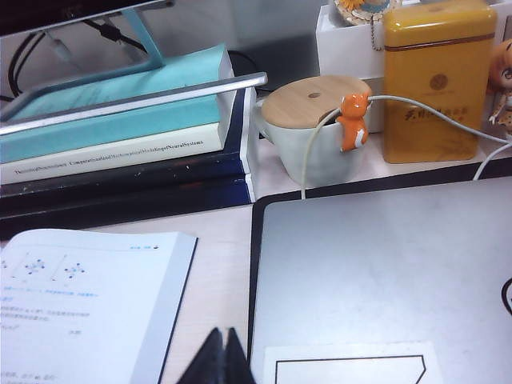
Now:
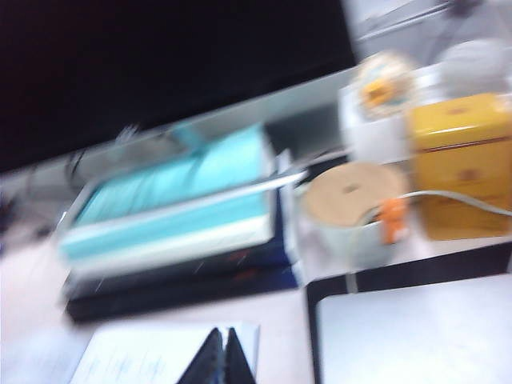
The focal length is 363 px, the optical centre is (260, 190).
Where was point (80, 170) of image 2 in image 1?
[20, 80]
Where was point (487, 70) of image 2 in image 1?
out of view
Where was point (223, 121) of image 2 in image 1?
[188, 41]
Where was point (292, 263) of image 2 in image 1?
[244, 173]
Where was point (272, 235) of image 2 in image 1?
[225, 144]
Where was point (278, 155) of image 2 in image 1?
hidden
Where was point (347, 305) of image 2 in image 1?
[296, 209]
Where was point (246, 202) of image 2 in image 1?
[199, 103]
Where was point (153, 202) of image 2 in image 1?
[95, 103]
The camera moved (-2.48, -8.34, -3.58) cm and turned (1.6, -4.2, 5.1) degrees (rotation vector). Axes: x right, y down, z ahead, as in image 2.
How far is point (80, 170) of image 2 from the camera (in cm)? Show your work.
Same point in image 1: (20, 80)
Lens distortion: small
Corrected for the turn = (20, 80) rotated by (-1.6, 4.2, -5.1) degrees = (50, 115)
Shift in y = 115 - 170 = -55 px
Pixels from centre = 115 - 190 = -75 px
Depth = (focal length · move down - pixels from centre · move ahead) / shift = (363 · (-8.34) - (-75) · (-3.58)) / (-55) = (-3027.42 - 268.5) / (-55) = -3295.92 / (-55) = 59.9 cm
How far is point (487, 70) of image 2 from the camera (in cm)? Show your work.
Same point in image 1: out of view, so can't triangulate
Estimated depth ≈ 35.1 cm
